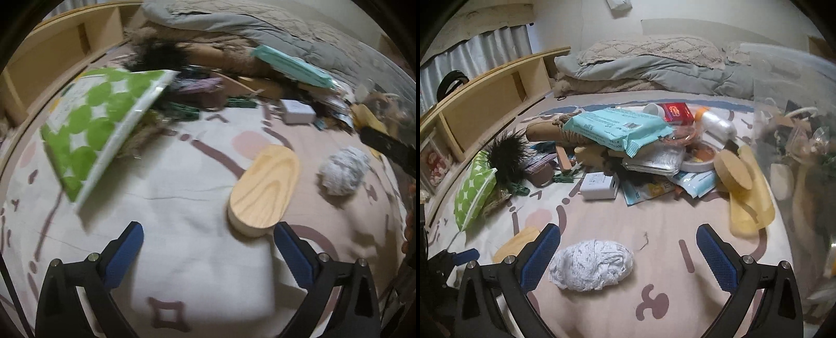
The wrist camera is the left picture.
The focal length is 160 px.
true distance pixel column 158, row 168 to the oval wooden block at pixel column 265, row 190: 9.9 cm.
true distance pixel column 332, row 168 to pixel column 270, row 101: 15.9 cm.
true distance pixel column 194, row 278 to pixel column 315, row 192: 13.8 cm.
true distance pixel column 72, row 191 to pixel column 210, row 261: 11.7 cm.
more remote of pixel column 72, row 191 and pixel column 332, row 168: Pixel column 332, row 168.
estimated depth of the oval wooden block at pixel column 265, row 190: 11.4 cm.
